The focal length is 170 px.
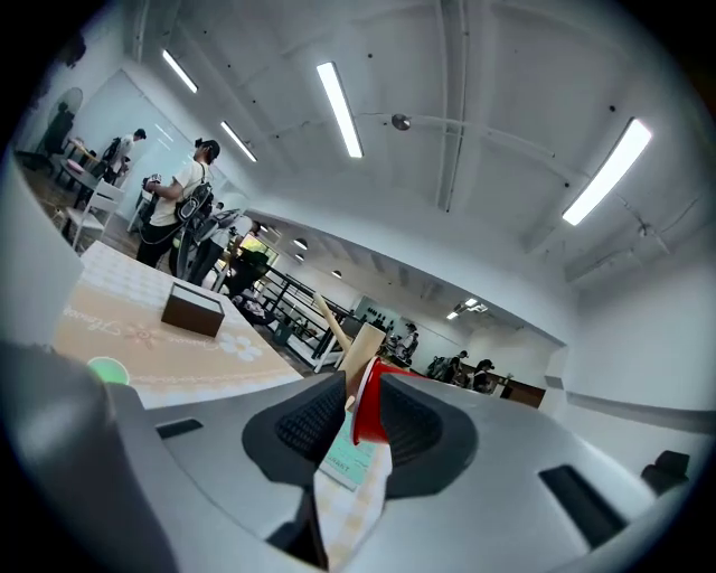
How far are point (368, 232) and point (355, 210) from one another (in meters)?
0.663

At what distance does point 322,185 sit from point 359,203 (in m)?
1.334

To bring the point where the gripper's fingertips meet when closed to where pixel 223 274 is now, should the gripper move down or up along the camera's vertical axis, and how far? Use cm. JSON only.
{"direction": "up", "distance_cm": 30.7}

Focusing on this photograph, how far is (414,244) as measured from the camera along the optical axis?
2.971 metres

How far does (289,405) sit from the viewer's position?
0.201 feet

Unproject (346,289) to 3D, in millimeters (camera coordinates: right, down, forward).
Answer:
(-472, -27, 5383)

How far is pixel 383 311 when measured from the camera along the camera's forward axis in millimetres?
5320

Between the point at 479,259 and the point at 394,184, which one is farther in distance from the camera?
the point at 394,184

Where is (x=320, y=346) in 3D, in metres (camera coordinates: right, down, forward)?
(-0.659, 0.916, 2.641)

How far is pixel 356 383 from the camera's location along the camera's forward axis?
128 millimetres

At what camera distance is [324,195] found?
3.838m

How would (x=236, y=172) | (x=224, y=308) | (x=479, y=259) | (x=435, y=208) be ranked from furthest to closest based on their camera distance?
(x=236, y=172), (x=435, y=208), (x=479, y=259), (x=224, y=308)

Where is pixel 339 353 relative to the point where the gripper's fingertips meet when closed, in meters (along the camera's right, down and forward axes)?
(-0.428, 1.224, 3.190)

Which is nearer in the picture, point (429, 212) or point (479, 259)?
point (479, 259)

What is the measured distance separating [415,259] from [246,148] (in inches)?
194.35

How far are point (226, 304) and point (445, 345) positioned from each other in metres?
5.322

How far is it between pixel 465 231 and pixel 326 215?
2.978m

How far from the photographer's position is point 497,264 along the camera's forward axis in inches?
96.50

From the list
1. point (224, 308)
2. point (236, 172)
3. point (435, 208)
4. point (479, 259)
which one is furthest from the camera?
point (236, 172)

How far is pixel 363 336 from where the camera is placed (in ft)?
0.464

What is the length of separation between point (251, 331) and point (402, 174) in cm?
354.1

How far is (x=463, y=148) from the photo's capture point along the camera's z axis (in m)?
1.753

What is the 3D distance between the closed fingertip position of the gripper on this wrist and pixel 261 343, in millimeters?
770

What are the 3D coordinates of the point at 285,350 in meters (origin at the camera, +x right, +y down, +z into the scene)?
(-1.215, 0.982, 2.519)

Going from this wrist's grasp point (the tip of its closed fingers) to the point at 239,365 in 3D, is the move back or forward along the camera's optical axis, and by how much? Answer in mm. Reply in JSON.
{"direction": "forward", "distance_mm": 351}

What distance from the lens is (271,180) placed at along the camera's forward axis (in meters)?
4.650

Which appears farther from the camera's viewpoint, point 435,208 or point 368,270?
point 368,270
